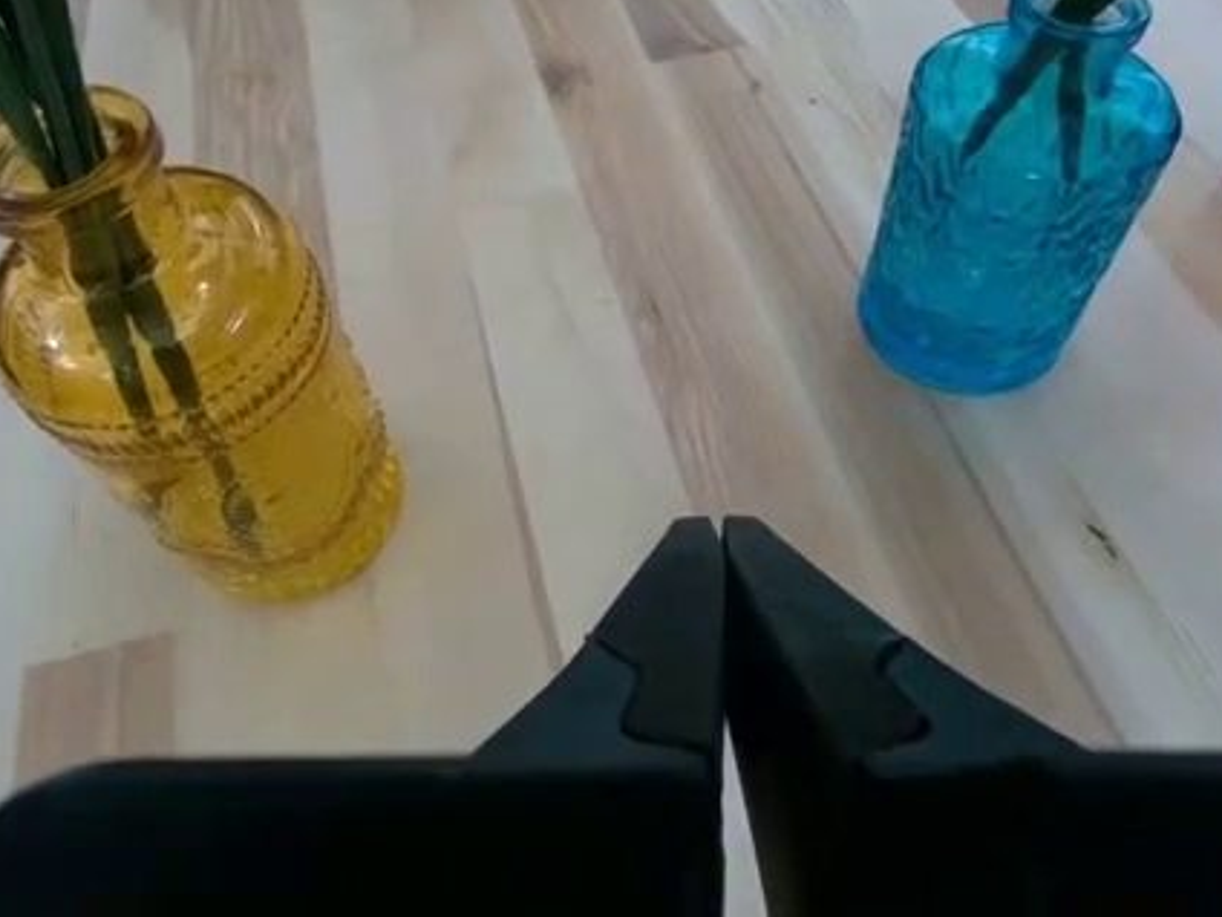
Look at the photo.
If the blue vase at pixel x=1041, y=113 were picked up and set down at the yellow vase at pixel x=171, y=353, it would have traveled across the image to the left.
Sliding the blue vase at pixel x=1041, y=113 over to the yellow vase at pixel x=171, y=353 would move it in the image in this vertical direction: down.
